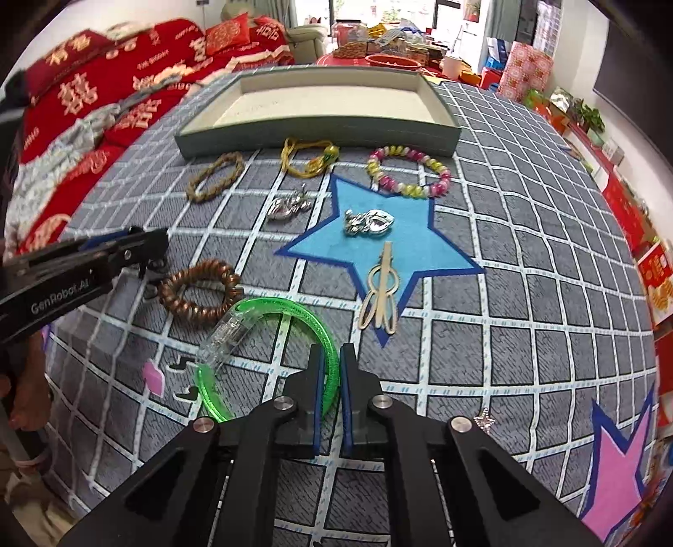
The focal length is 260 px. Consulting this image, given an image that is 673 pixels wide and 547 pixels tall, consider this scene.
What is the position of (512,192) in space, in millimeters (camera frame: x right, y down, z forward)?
(174, -90, 188)

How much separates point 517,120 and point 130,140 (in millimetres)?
1132

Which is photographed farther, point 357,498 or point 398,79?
point 398,79

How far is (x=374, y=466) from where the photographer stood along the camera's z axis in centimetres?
10.4

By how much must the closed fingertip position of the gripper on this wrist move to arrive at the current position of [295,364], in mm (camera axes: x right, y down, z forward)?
(-19, 3, 1)

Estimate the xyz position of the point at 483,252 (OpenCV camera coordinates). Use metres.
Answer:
(0.109, -0.025, 0.159)

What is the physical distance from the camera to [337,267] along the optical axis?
0.16 m

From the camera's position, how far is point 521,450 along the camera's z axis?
0.10 metres

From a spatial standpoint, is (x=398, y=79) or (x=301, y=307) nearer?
(x=301, y=307)

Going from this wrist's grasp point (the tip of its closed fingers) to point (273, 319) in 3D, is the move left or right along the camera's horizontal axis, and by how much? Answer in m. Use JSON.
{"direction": "left", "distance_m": 0.033}

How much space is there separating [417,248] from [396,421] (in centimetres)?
12.3

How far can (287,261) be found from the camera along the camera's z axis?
161 mm

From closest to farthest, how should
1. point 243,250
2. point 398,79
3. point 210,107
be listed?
point 243,250 < point 210,107 < point 398,79

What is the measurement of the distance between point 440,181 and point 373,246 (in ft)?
0.32

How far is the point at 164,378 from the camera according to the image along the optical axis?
0.412ft

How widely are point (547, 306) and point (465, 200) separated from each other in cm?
10.7

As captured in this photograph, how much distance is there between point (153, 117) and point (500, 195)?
3.763 feet

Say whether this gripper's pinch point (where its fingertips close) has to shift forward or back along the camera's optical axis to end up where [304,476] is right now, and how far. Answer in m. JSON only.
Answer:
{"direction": "back", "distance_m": 0.027}

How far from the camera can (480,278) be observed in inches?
5.88

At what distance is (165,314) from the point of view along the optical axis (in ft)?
0.48

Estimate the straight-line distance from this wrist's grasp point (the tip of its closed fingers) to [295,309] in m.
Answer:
0.03

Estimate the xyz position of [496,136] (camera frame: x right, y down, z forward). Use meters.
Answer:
(0.218, -0.196, 0.242)

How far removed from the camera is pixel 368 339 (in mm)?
135

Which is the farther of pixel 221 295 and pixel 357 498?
pixel 221 295

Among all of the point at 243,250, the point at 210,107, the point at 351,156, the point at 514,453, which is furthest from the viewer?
the point at 210,107

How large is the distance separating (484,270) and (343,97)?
0.29m

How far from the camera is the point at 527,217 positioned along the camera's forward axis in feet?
0.57
